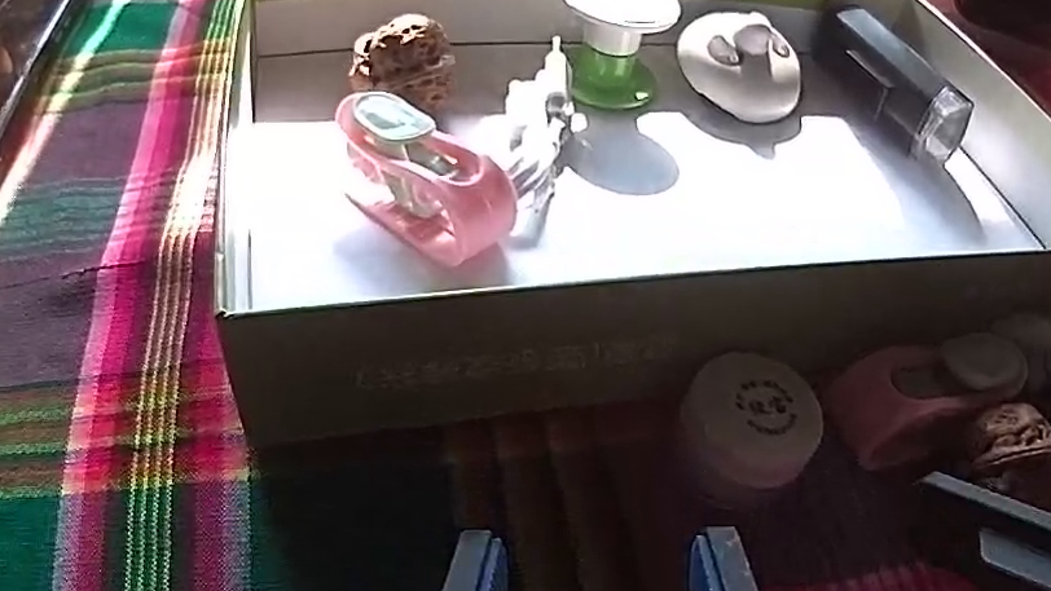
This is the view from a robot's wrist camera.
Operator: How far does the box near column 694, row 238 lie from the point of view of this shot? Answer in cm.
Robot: 20.0
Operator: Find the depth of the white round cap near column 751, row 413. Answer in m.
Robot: 0.145
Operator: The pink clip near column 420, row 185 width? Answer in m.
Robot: 0.025
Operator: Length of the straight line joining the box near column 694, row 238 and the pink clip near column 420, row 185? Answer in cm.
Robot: 7.2
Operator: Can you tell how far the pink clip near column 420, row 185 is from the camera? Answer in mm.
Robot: 165
